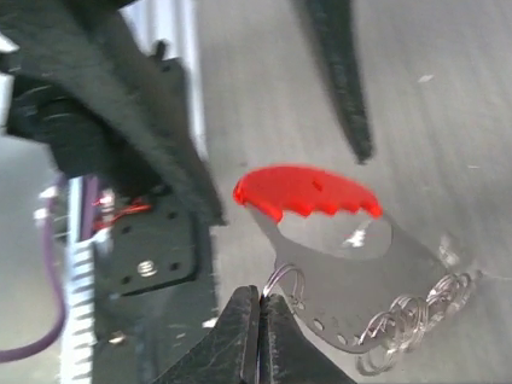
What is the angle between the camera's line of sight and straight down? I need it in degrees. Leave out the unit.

35

